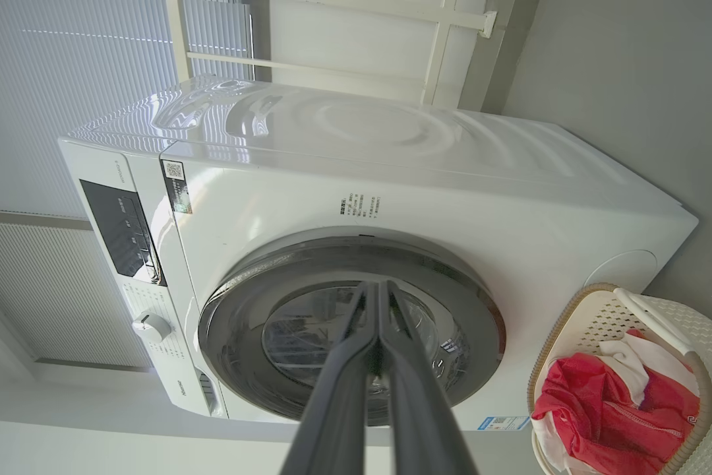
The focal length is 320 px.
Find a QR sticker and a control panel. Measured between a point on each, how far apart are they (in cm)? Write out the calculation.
QR sticker: at (176, 187), depth ≈ 39.6 cm
Control panel: at (122, 230), depth ≈ 43.9 cm
Offset in the image plane ≈ 11.1 cm
Depth offset = 43.9 - 39.6 = 4.3 cm
Distance = sqrt(offset in the image plane^2 + depth offset^2) = sqrt(11.1^2 + 4.3^2) = 11.9 cm
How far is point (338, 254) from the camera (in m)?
0.390
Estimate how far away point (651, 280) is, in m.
0.489
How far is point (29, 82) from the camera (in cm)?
110.7
